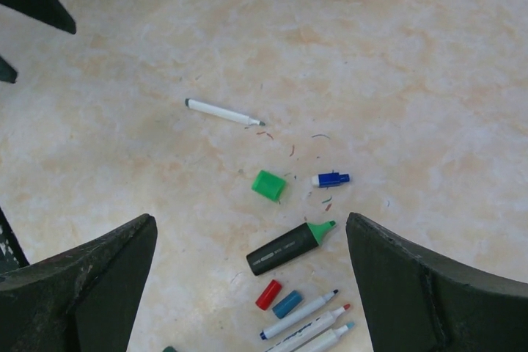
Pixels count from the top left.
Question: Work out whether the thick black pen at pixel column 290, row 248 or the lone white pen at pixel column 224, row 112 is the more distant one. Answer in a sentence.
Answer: Comparing the thick black pen at pixel column 290, row 248 with the lone white pen at pixel column 224, row 112, the object at greater depth is the lone white pen.

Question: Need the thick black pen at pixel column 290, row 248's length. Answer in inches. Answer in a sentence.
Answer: The longest side of the thick black pen at pixel column 290, row 248 is approximately 3.9 in.

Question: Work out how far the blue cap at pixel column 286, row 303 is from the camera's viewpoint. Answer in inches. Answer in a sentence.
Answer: The estimated depth of the blue cap at pixel column 286, row 303 from the camera is 12.3 in.

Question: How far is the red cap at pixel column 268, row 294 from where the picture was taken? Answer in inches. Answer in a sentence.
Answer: The camera sees the red cap at pixel column 268, row 294 at a depth of 12.5 in.

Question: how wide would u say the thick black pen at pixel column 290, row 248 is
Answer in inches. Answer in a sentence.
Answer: The estimated width of the thick black pen at pixel column 290, row 248 is 1.0 in.

